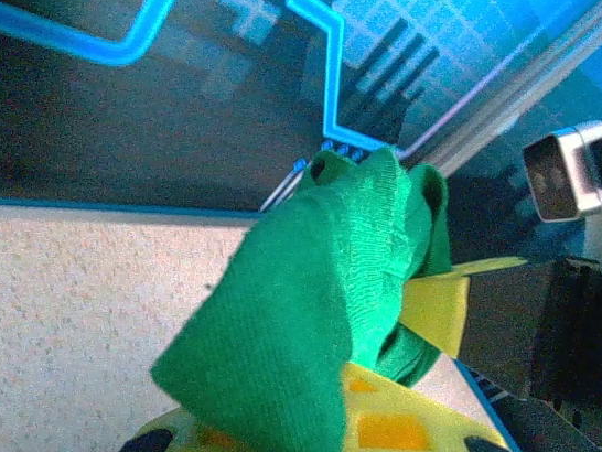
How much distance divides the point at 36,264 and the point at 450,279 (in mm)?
313

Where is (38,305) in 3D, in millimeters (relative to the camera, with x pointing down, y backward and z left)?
(59, -318, 194)

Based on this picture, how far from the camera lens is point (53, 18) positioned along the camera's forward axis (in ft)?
0.911

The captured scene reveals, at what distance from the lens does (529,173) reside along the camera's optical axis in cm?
22.0

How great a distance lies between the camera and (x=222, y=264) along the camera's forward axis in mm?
477

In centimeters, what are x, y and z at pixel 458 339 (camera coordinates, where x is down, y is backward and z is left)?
(4.8, -17.8, -6.6)

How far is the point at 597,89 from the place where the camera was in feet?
1.966

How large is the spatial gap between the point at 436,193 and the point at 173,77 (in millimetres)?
257

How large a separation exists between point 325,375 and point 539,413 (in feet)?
2.393

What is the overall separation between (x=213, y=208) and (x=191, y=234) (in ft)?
0.255

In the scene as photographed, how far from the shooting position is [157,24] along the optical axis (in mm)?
315

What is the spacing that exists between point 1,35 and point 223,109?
184mm

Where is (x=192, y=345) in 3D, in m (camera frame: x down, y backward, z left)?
(0.016, -0.056, 0.014)

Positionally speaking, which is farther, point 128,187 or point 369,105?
point 369,105

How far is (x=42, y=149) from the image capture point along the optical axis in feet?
1.162

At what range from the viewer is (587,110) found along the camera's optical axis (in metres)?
0.607

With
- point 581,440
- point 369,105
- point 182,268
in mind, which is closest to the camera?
point 182,268

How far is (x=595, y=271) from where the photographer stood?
0.583 ft

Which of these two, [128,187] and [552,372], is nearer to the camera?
[552,372]

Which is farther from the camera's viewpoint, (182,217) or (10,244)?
(182,217)

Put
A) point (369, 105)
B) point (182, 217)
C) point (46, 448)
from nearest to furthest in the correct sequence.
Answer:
1. point (46, 448)
2. point (182, 217)
3. point (369, 105)

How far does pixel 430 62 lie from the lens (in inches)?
20.28

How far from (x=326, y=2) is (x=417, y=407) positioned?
0.377 metres
